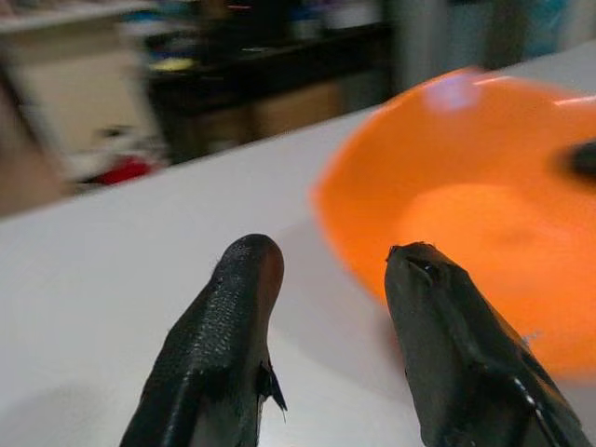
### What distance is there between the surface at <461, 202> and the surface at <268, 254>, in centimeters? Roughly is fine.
25 centimeters.

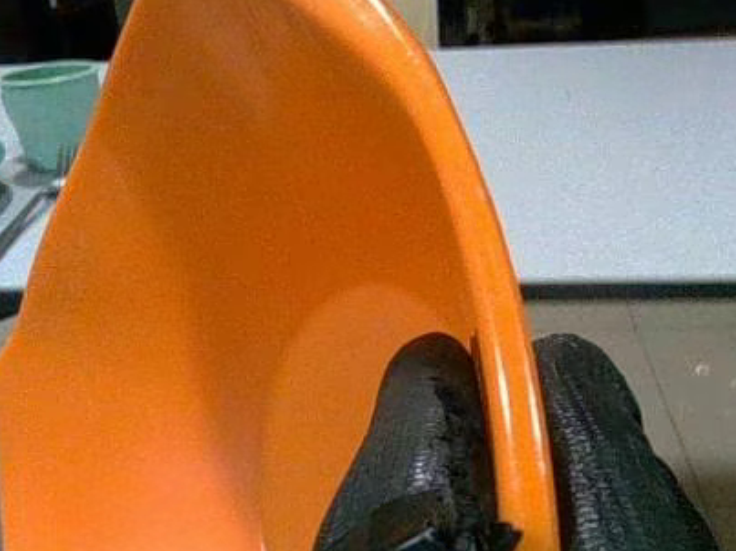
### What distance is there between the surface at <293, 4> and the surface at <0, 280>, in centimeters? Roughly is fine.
42 centimeters.

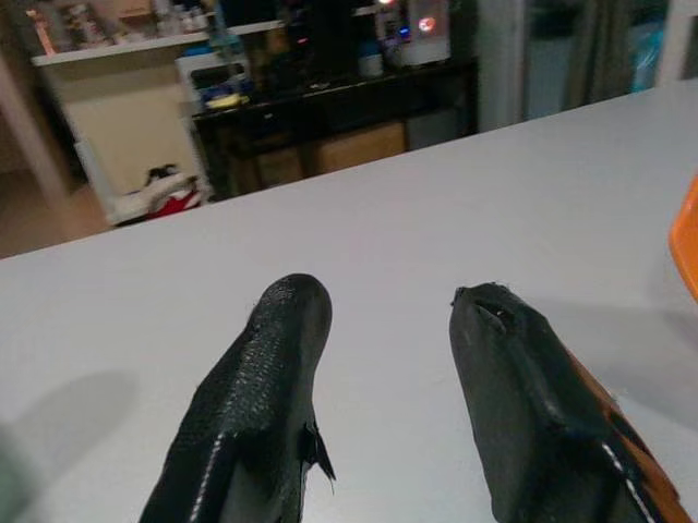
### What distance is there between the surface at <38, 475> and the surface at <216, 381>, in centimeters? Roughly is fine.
27 centimeters.

